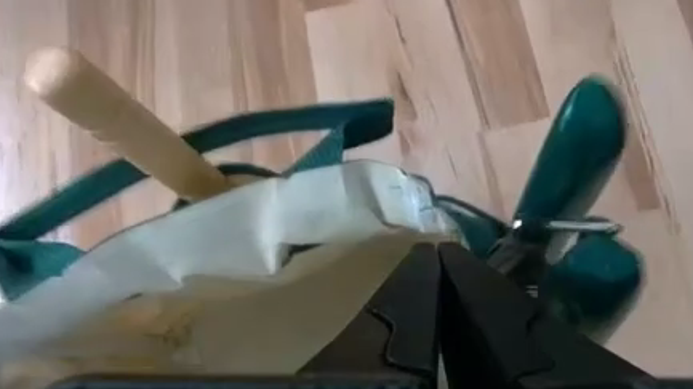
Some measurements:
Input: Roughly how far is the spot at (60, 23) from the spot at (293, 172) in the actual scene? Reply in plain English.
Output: 28.9 centimetres
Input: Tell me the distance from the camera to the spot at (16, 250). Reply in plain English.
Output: It's about 18.7 centimetres away.
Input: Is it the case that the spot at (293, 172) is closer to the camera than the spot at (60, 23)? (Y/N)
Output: Y
